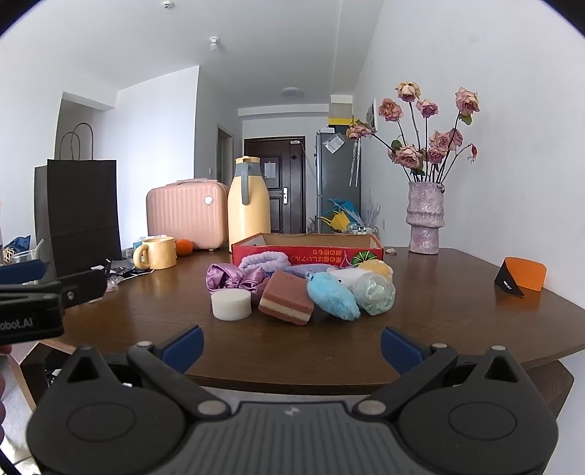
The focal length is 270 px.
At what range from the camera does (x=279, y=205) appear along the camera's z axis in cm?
514.7

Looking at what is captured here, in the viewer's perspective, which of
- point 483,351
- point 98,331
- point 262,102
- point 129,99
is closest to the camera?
point 483,351

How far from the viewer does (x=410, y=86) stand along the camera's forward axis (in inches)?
24.87

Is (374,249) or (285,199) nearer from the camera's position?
(374,249)

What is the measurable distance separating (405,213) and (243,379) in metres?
1.664

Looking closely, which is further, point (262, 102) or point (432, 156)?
point (262, 102)

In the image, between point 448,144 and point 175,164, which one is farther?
point 175,164

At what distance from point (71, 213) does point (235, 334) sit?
22.61 inches

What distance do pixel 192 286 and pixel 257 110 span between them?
15.974ft

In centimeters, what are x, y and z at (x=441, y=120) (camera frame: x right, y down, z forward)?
(67.4, -64.9, 97.9)

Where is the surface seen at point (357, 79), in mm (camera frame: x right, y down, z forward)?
(858, -2451, 2966)

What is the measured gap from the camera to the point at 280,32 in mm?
2022

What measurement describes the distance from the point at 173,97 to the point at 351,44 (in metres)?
2.198

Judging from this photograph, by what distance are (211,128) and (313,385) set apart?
3868mm

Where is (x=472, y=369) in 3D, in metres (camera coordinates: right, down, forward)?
(0.066, 0.039, 0.079)

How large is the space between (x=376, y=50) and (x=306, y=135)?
9.881ft

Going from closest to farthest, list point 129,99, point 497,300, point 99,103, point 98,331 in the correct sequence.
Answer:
point 98,331 → point 497,300 → point 99,103 → point 129,99

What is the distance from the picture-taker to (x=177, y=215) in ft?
2.885

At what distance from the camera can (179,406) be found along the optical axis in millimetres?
61

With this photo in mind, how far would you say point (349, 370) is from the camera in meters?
0.261

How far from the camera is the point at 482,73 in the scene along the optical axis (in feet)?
1.884

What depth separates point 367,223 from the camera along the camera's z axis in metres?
2.906

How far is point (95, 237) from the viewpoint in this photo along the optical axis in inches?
24.18
